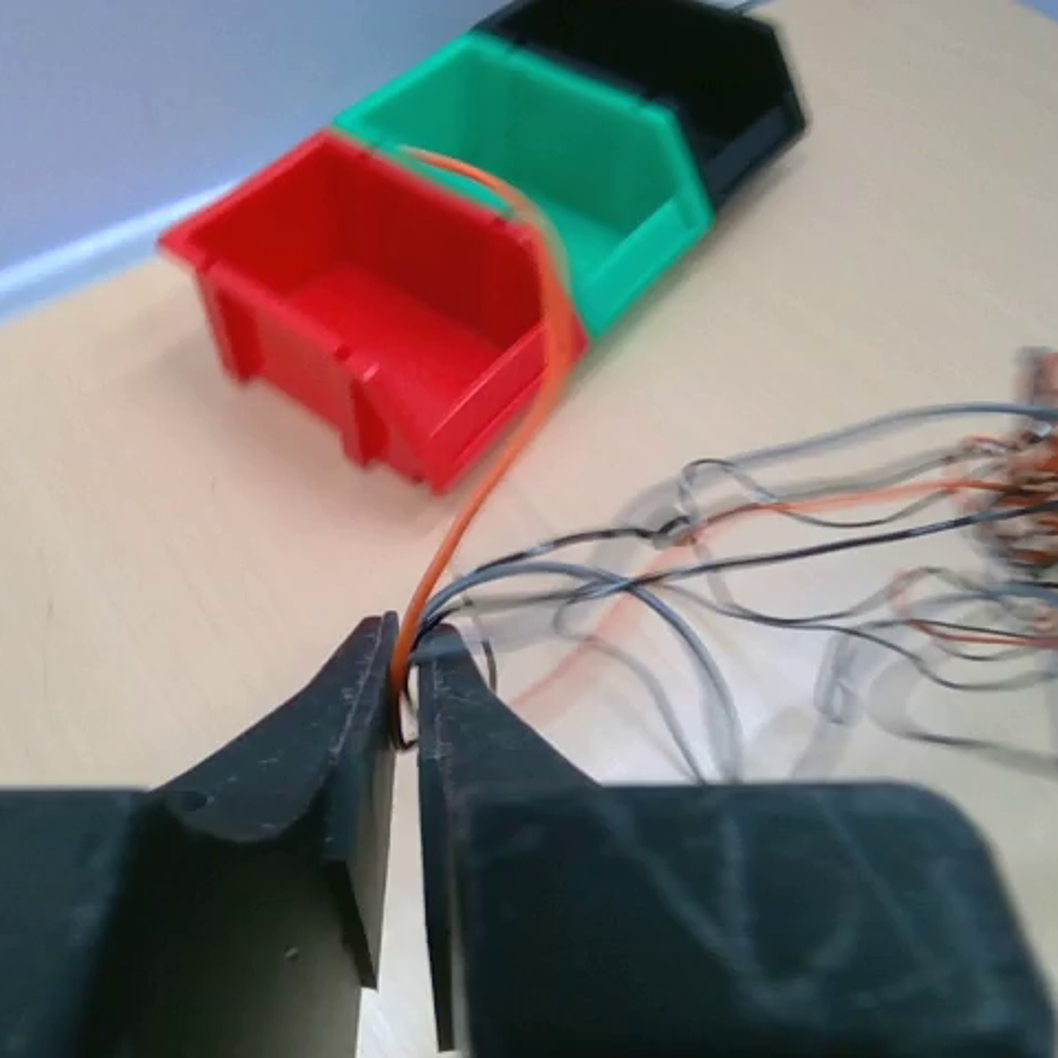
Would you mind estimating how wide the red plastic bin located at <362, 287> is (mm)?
126 millimeters
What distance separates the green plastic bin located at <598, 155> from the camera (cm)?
49.3 centimeters
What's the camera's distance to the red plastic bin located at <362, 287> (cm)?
49.8 centimeters
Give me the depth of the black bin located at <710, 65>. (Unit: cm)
53.6 centimeters
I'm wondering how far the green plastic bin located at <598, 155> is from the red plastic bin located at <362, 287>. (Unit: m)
0.155 meters
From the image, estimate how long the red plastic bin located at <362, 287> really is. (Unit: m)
0.181 meters
